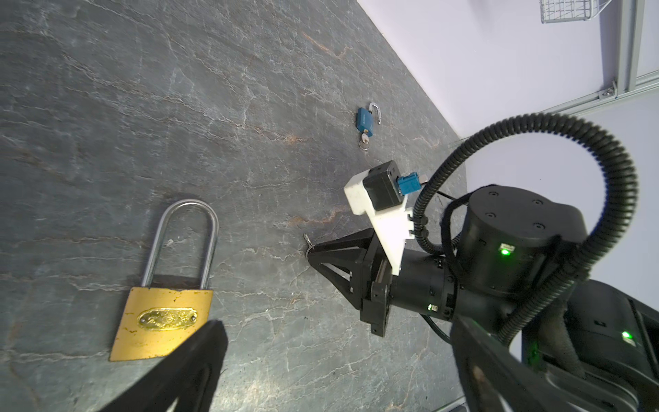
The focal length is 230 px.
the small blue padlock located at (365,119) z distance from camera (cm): 40.4
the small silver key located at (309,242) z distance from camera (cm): 29.5
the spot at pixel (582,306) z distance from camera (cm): 17.7
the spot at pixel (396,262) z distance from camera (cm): 21.3
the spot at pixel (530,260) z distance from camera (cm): 15.1
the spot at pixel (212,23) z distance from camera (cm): 25.3
